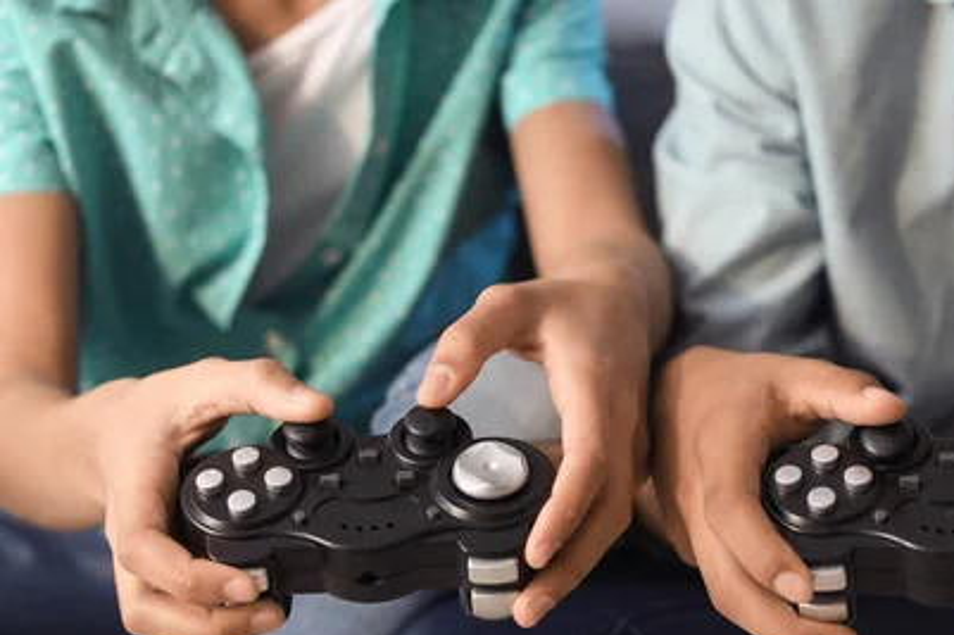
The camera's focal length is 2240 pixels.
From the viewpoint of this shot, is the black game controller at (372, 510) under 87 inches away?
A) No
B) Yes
B
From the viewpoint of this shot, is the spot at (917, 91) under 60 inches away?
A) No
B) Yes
B
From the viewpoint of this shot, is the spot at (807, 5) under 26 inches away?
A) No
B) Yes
A
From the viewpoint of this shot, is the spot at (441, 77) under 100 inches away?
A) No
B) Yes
B
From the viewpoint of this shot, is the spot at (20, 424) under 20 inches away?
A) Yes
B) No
B
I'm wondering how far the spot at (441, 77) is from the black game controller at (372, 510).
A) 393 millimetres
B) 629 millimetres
A
